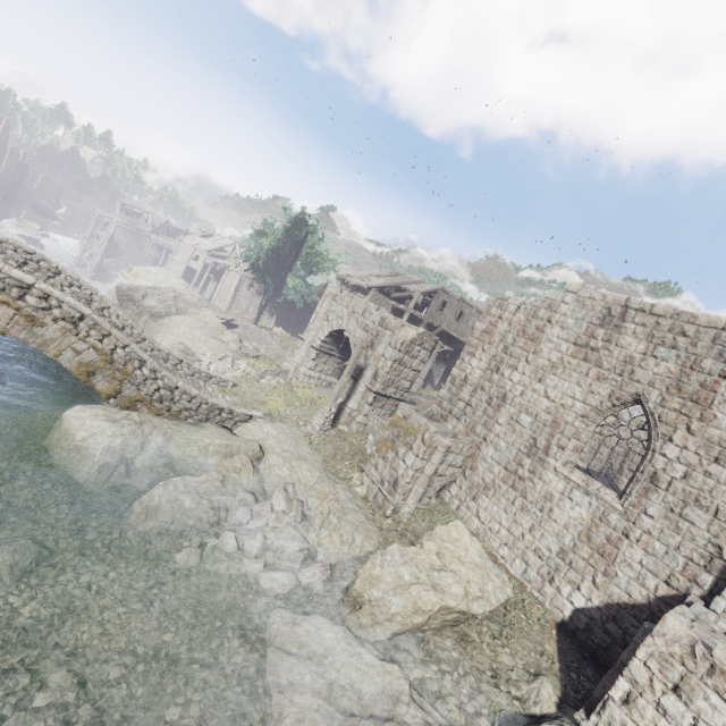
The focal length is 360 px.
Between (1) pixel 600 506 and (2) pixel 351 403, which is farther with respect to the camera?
(2) pixel 351 403

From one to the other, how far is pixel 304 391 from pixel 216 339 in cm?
964

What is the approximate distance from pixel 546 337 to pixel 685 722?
10.1m

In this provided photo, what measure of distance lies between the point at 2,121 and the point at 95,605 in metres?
94.7

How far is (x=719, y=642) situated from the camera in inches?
288

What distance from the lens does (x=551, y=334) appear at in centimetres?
1320

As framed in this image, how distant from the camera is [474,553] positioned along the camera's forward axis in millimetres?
9930

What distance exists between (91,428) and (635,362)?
55.8 feet

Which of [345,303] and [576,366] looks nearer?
[576,366]

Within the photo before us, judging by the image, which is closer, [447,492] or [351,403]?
[447,492]

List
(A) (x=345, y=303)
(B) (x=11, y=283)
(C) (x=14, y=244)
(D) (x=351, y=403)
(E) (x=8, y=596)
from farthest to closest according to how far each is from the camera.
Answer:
(A) (x=345, y=303)
(D) (x=351, y=403)
(C) (x=14, y=244)
(B) (x=11, y=283)
(E) (x=8, y=596)

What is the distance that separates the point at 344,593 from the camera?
932 centimetres

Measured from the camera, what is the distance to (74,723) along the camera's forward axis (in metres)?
5.74

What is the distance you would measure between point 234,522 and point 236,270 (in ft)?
124

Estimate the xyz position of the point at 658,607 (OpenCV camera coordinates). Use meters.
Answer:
(7.57, 6.26, 9.30)

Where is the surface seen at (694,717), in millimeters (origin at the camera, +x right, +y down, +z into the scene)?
(5931, 6336, 6488)

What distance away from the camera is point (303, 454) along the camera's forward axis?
14969 millimetres

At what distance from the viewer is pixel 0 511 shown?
28.3ft

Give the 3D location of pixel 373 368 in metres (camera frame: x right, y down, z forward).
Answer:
(0.54, 0.26, 18.34)

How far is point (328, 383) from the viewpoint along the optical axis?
23.4 meters

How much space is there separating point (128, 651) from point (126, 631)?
0.44 metres

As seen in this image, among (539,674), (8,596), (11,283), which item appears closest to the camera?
(8,596)

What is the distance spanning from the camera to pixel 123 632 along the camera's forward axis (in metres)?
7.20
